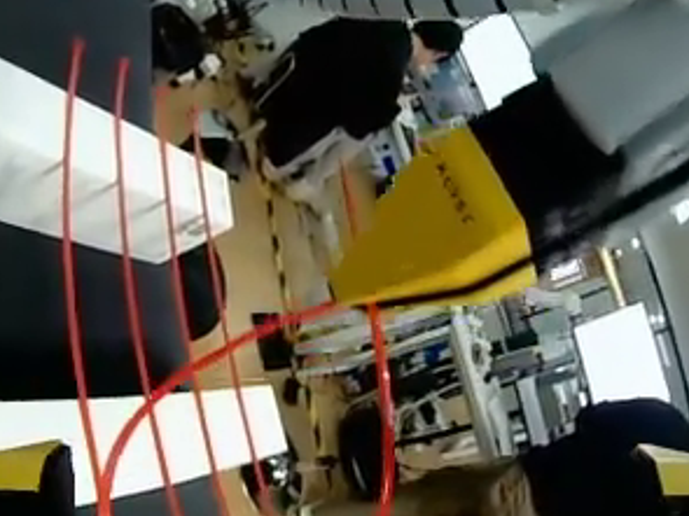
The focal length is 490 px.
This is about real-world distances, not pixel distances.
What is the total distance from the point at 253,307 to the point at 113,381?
161.2 centimetres

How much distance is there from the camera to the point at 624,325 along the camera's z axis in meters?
1.855

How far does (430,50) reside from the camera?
1.714 meters

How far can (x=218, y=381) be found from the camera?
162.8cm

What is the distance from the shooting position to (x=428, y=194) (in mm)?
98

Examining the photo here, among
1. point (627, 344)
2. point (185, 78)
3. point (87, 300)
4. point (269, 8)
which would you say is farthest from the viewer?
point (269, 8)

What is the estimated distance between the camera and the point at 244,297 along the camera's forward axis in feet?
6.423

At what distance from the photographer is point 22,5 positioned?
15.46 inches

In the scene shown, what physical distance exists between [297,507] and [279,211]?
142.5 cm

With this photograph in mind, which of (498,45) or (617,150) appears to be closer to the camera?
(617,150)

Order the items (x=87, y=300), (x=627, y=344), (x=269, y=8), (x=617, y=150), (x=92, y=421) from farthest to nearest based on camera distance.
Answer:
(x=269, y=8), (x=627, y=344), (x=87, y=300), (x=92, y=421), (x=617, y=150)

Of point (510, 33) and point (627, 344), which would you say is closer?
point (627, 344)

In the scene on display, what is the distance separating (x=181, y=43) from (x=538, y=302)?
2.579 m

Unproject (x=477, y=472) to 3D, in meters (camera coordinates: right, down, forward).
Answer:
(0.443, 0.723, 1.500)

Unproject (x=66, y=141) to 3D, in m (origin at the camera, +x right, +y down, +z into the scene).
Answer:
(-0.192, -0.079, 0.294)

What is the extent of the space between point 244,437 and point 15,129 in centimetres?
27.8

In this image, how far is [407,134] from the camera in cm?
206.2

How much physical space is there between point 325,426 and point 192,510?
71.46 inches

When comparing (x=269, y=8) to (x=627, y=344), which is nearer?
(x=627, y=344)

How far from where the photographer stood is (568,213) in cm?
8.8

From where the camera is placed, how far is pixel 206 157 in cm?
209.6

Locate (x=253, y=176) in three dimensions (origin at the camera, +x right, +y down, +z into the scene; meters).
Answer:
(-0.448, -0.399, 2.368)

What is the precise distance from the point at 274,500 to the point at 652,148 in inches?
71.53
